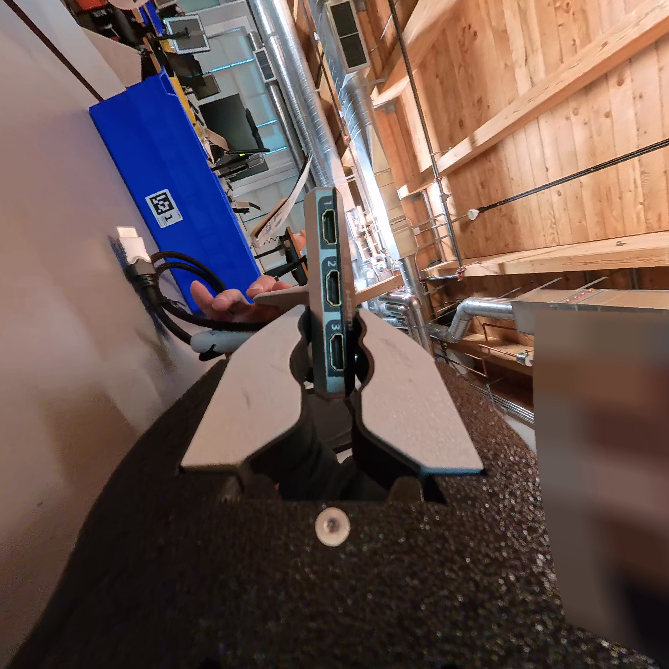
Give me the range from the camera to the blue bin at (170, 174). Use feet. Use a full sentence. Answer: The distance between the camera and the blue bin at (170, 174) comes out to 1.1 feet.
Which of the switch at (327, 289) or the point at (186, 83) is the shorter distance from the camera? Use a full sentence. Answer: Between the switch at (327, 289) and the point at (186, 83), the one closer to the camera is the switch at (327, 289).
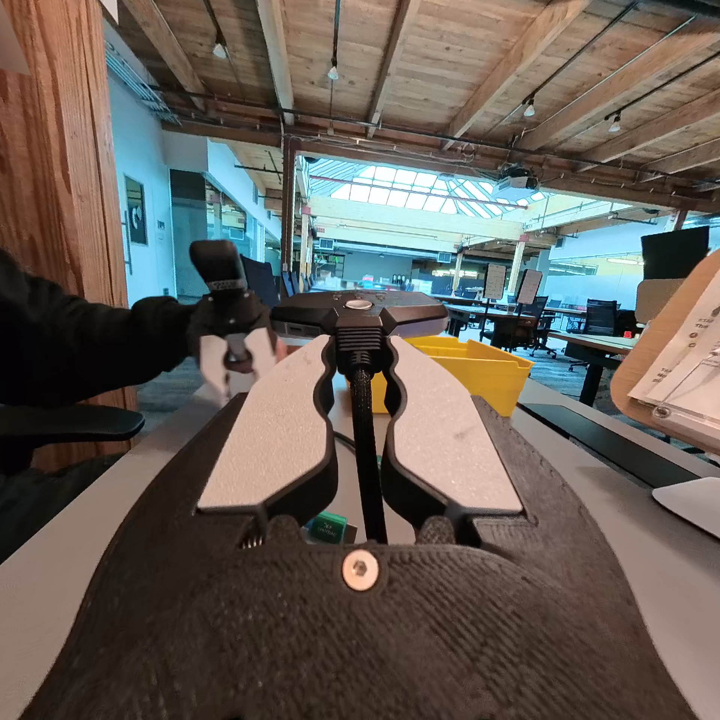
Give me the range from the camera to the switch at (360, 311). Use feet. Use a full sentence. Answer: The distance between the camera and the switch at (360, 311) comes out to 0.5 feet.
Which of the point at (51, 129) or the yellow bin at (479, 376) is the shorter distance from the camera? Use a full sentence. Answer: Between the point at (51, 129) and the yellow bin at (479, 376), the one closer to the camera is the yellow bin at (479, 376).
